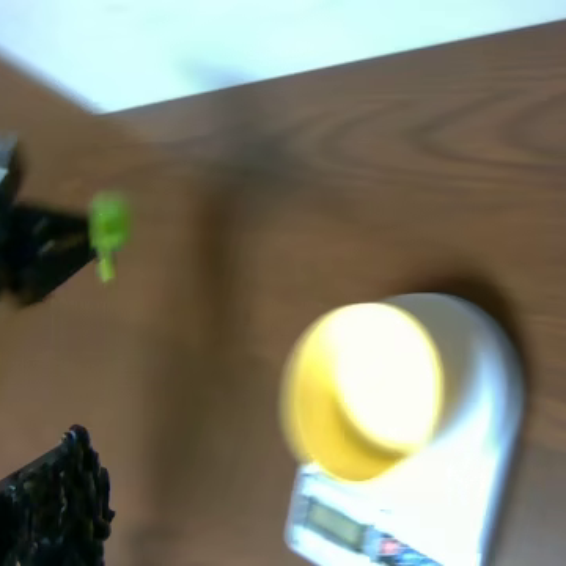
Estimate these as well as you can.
Q1. whats the distance gripper tips -> the pale yellow bowl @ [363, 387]
Give it in centimetres. Reply in plain English.
A1. 28.7 centimetres, roughly.

Q2. whats the distance gripper tips -> the scale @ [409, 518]
Give it in centimetres. Reply in plain English.
A2. 29.3 centimetres, roughly.

